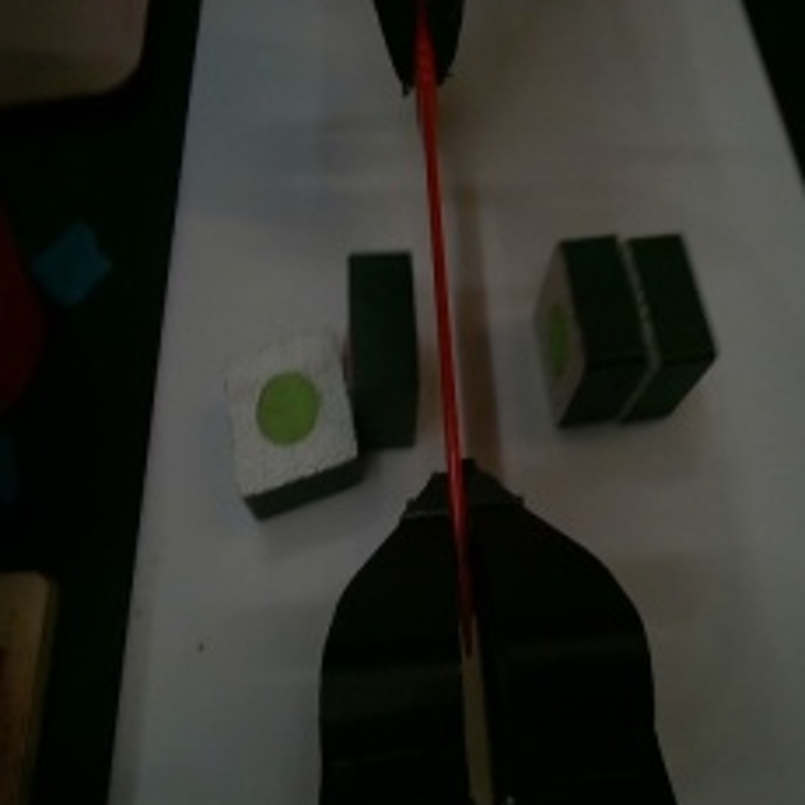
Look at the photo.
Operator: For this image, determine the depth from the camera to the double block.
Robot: 16.1 cm
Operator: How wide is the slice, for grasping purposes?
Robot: 1.9 cm
